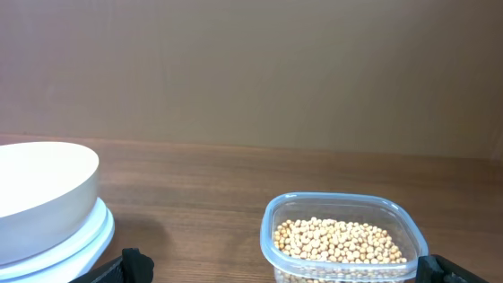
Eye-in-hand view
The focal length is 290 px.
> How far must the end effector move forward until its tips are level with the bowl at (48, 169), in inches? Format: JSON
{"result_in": 9.6}
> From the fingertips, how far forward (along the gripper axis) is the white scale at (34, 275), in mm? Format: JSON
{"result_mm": 130}
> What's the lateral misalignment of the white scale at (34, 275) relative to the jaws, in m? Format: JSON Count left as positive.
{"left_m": 0.238}
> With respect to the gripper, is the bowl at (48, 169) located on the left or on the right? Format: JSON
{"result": "left"}
